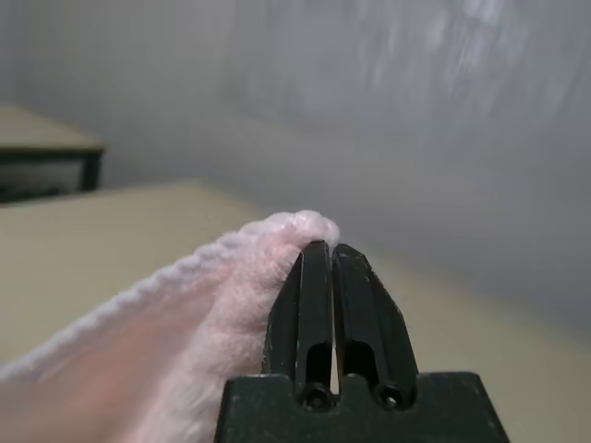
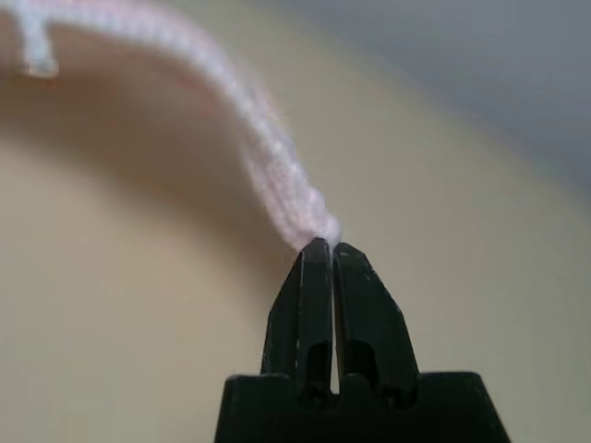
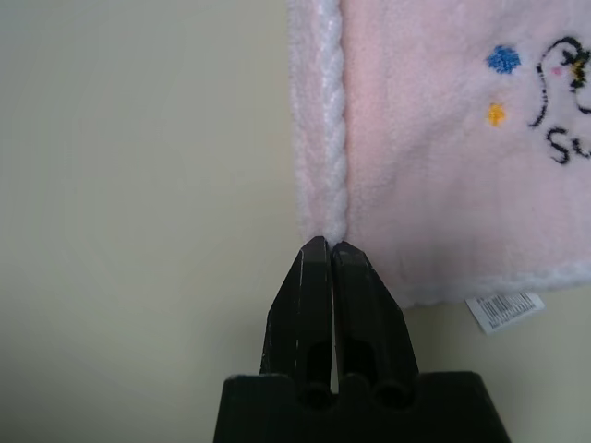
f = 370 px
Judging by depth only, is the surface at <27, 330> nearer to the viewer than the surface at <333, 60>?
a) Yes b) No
b
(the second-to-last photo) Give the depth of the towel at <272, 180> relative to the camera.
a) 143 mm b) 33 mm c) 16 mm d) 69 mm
a
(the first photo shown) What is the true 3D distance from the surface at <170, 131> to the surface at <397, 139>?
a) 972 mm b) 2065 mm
a
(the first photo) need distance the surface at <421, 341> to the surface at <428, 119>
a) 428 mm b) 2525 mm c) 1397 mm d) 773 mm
d
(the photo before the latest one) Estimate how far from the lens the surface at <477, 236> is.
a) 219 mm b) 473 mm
b
